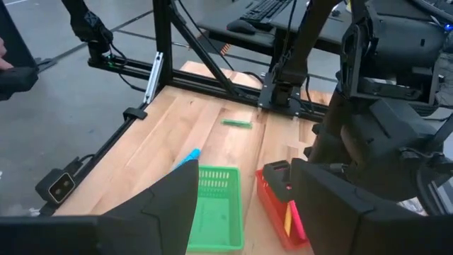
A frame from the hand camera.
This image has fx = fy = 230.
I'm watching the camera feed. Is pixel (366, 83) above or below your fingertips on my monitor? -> above
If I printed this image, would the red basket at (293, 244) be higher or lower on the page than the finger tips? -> lower
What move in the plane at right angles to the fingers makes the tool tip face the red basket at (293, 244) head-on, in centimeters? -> right by 11.3, then down by 28.0
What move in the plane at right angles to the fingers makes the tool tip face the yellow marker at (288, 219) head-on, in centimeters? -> right by 11.0, then down by 25.3
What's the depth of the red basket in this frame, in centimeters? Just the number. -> 40.8
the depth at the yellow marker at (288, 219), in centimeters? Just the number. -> 42.8
